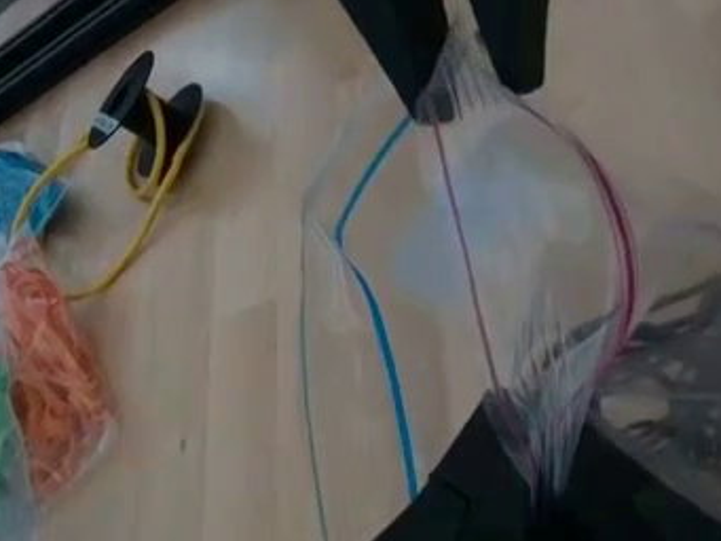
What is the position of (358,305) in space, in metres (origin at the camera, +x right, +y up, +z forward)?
(0.000, -0.015, 0.305)

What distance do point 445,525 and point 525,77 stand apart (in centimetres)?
7.5

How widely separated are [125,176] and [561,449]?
431 millimetres

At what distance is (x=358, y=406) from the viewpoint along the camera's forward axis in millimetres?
282

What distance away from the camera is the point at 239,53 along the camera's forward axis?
455 mm

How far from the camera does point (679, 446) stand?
0.188 metres

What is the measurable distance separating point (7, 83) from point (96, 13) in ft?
0.365

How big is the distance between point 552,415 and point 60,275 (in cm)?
43.7

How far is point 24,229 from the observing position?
1.444 feet

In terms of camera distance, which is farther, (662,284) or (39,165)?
(39,165)

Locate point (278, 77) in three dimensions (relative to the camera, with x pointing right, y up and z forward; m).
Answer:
(-0.046, 0.113, 0.418)

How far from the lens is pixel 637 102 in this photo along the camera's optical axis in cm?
25.9

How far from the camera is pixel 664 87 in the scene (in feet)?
0.834

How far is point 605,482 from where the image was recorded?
2.73 inches

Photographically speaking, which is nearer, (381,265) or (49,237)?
(381,265)

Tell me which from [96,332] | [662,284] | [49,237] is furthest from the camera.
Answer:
[49,237]

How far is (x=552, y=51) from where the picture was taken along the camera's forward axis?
0.297m

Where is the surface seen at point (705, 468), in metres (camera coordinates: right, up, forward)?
(0.099, -0.057, 0.182)

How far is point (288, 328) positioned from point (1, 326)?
0.172 metres

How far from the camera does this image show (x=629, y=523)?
0.200 feet

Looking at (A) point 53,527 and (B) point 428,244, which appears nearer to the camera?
(B) point 428,244

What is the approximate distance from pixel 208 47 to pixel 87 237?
0.148 meters

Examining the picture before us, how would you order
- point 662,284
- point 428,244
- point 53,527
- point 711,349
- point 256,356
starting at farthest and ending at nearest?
point 53,527
point 256,356
point 428,244
point 662,284
point 711,349
